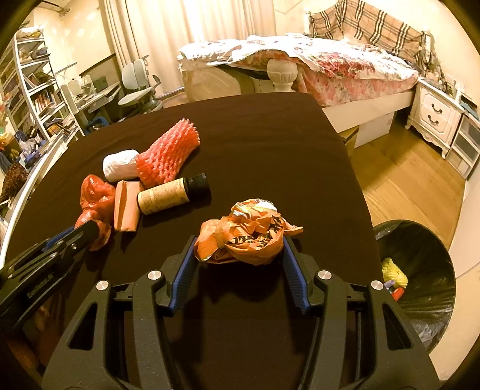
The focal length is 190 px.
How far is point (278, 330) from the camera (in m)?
0.09
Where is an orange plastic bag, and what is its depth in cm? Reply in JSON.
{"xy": [249, 236], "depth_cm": 10.0}
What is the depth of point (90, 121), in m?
1.35
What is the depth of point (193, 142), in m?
0.21
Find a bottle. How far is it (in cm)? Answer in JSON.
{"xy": [175, 193], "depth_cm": 15.4}
